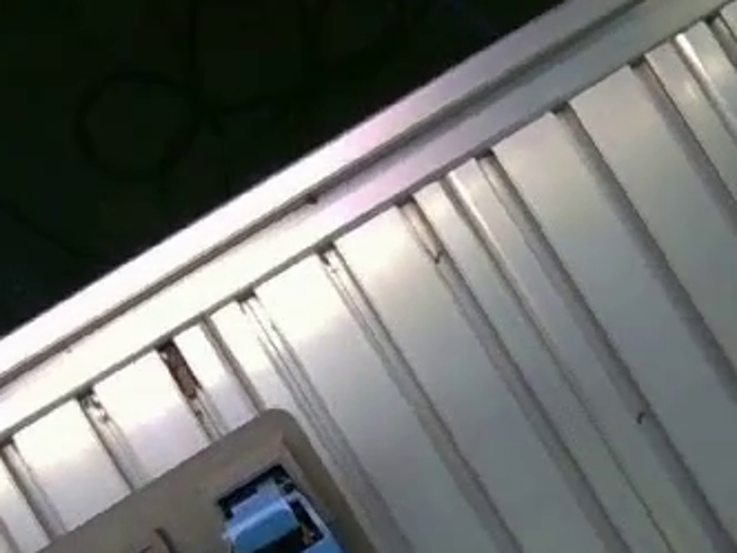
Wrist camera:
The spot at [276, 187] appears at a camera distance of 15.0 inches.
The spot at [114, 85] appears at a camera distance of 48.6 inches.
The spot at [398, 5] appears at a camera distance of 51.2 inches.
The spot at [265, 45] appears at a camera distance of 49.9 inches.
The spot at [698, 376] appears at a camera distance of 15.5 inches.
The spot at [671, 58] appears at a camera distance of 16.3 inches.
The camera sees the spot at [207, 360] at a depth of 14.5 inches.
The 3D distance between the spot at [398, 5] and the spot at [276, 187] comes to 38.7 inches.
